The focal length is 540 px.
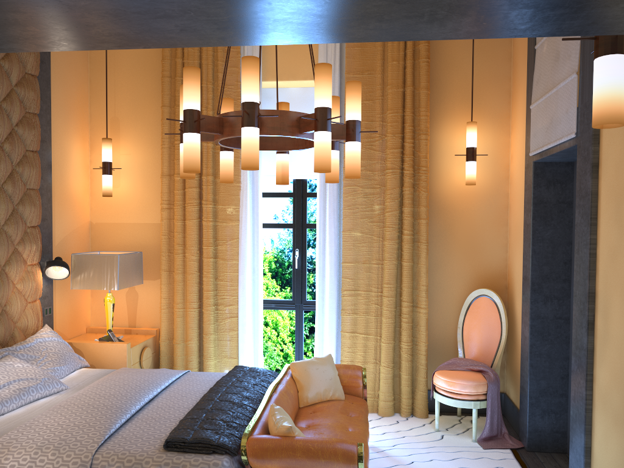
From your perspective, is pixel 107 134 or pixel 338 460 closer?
pixel 338 460

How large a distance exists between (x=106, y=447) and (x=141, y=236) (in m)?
2.70

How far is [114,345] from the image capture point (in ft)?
14.7

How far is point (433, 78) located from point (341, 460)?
3.47 m

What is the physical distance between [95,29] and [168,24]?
0.17m

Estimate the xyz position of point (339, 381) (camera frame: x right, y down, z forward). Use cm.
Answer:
(20, 101, 399)

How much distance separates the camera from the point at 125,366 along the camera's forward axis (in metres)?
4.48

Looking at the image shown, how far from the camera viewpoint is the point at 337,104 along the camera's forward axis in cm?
334

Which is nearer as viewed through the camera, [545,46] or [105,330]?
[545,46]

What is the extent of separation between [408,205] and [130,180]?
2621 mm

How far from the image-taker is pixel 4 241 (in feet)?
12.6

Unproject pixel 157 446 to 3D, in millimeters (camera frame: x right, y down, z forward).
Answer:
(-793, 1035, 2773)

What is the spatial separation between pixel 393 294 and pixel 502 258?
1032 mm

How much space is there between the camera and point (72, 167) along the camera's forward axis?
16.0 ft

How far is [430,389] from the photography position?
16.1ft

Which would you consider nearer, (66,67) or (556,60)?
(556,60)

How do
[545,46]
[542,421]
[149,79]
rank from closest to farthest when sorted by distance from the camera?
[545,46]
[542,421]
[149,79]

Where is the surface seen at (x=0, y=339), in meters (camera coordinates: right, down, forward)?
(-2.22, 0.67, 3.84)

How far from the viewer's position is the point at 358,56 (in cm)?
472

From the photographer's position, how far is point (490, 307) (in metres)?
4.60

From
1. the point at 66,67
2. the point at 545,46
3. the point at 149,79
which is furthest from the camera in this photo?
the point at 149,79

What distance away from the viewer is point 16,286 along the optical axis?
13.3ft

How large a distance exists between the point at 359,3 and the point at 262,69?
4135mm
